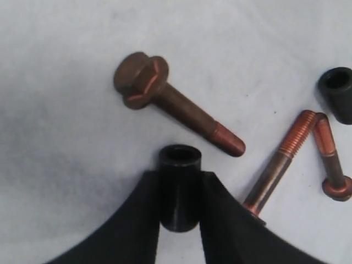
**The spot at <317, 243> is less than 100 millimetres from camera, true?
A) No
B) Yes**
A

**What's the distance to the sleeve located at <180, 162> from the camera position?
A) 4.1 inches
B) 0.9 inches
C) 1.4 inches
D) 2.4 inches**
A

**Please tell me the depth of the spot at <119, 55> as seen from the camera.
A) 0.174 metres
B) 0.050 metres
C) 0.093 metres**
C

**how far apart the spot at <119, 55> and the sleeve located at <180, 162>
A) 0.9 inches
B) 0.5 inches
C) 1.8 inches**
C

